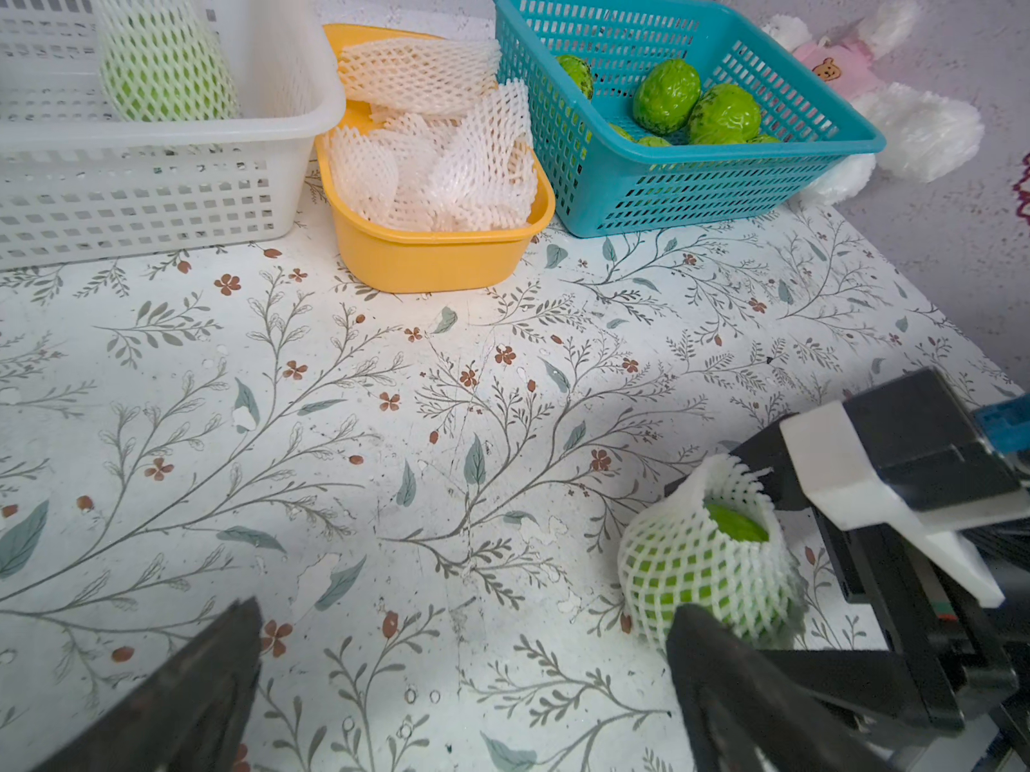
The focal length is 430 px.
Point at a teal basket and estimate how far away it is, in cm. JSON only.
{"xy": [623, 186], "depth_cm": 33.5}
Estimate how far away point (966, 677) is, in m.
0.15
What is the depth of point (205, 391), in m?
0.25
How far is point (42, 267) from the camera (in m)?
0.27
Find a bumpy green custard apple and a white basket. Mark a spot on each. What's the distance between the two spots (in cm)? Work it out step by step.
Bumpy green custard apple: pixel (665, 98), depth ≈ 49.5 cm
White basket: pixel (47, 183), depth ≈ 21.0 cm
Offset in the image plane ≈ 48.1 cm
Depth offset = 49.5 − 21.0 = 28.5 cm
Total distance = √(offset in the image plane² + depth offset²) = √(48.1² + 28.5²) = 55.9 cm
